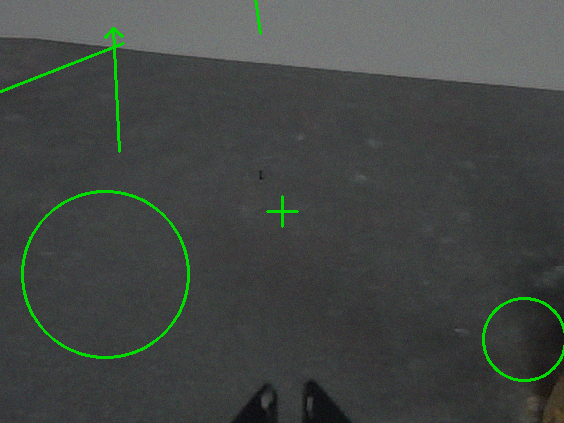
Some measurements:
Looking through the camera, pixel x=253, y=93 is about 0.61 metres away.
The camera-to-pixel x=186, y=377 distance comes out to 0.28 metres.
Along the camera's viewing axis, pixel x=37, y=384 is 0.27 metres out.
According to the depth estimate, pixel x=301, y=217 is 0.41 metres from the camera.
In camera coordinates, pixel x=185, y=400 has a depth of 0.27 metres.
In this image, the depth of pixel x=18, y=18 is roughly 0.67 metres.
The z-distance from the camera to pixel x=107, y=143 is 0.49 metres.
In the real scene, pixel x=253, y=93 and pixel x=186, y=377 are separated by 0.38 metres, point to point.
